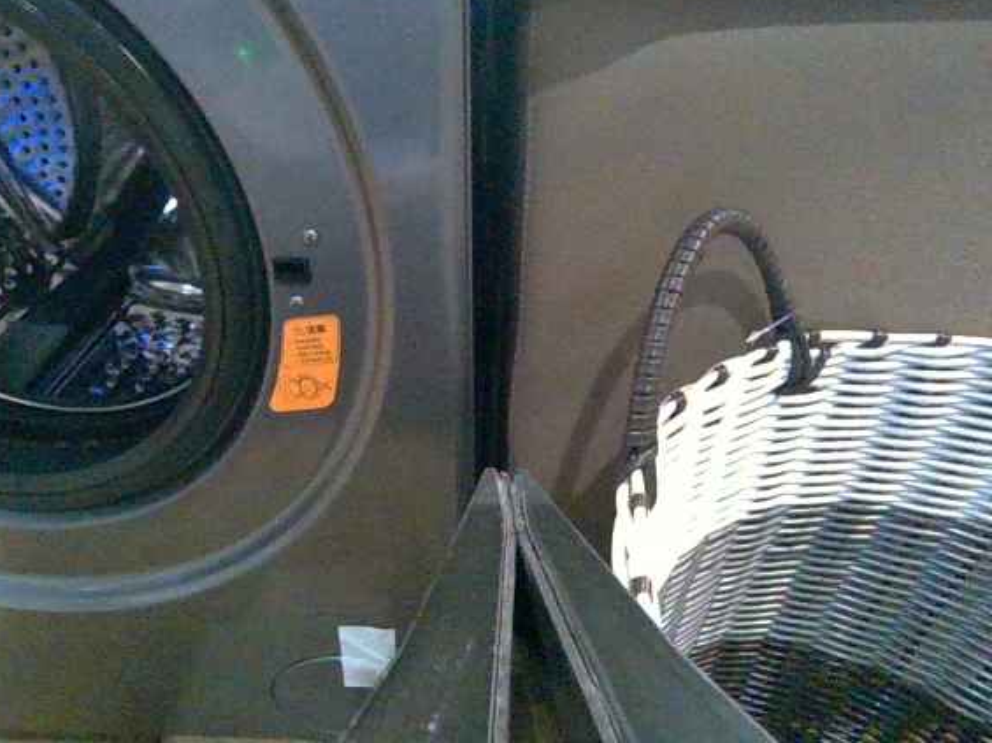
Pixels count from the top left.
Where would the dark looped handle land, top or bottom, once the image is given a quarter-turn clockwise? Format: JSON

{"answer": "bottom"}

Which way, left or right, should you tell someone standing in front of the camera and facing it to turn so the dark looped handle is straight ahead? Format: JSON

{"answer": "left"}

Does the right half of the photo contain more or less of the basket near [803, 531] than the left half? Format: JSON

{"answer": "more"}

